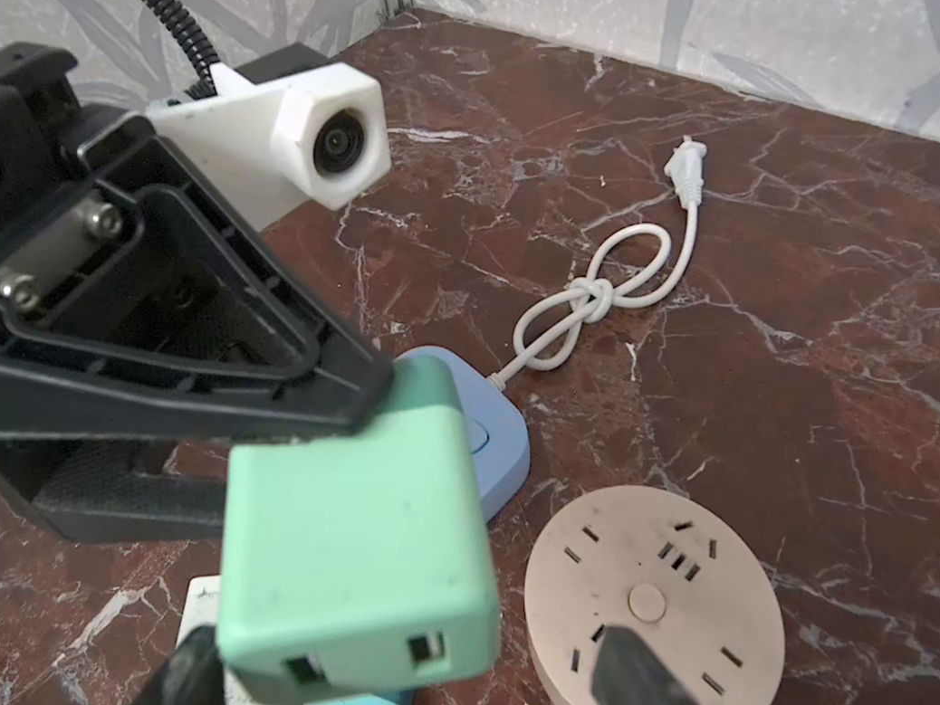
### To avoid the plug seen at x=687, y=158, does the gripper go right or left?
left

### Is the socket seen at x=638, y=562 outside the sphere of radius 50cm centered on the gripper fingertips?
no

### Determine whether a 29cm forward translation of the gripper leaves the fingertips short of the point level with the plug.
yes

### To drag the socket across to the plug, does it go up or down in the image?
up

